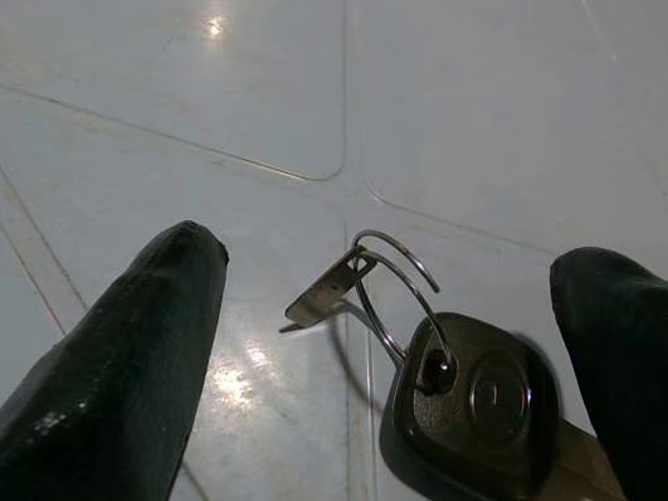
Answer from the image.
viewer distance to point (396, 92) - 6.6 inches.
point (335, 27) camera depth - 7.0 inches.
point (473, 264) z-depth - 5.3 inches.
